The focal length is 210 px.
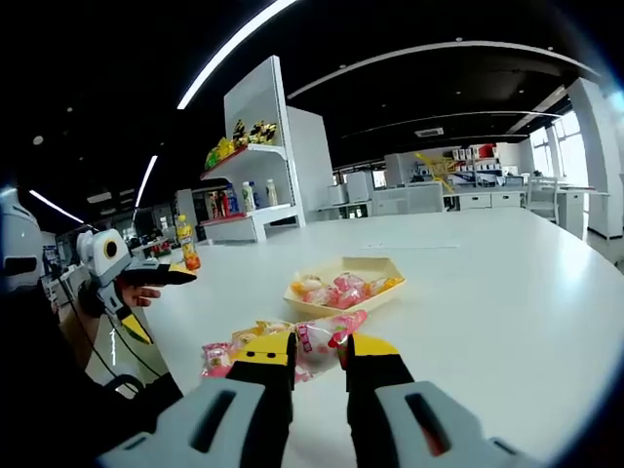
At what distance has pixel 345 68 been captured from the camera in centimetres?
219.3

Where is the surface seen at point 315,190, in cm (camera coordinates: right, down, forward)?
(-8.3, -71.2, 324.9)

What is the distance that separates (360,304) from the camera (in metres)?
0.26

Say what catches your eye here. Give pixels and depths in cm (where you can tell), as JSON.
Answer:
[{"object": "pink-wrapped marshmallow", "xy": [322, 338], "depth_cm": 10.4}, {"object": "cream bowl", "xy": [343, 288]}, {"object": "white counter", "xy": [487, 292], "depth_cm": 23.5}]

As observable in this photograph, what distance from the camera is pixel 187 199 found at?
18.670 feet

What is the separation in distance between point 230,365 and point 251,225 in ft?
3.01

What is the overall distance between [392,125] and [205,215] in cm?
655.6

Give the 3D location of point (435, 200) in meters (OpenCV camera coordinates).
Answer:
(0.662, -0.200, 1.044)

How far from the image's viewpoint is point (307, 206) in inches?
120.72

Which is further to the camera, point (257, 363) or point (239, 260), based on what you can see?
point (239, 260)

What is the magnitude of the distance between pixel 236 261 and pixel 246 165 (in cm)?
82.8

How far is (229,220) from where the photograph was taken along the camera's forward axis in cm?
111.5

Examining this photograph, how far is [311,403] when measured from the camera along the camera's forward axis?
14.5 cm

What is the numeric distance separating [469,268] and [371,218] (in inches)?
33.81

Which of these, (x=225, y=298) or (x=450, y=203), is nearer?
(x=225, y=298)

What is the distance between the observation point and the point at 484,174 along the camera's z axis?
17.336 feet

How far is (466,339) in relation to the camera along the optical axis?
0.17m

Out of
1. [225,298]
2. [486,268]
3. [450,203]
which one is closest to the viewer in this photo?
[486,268]
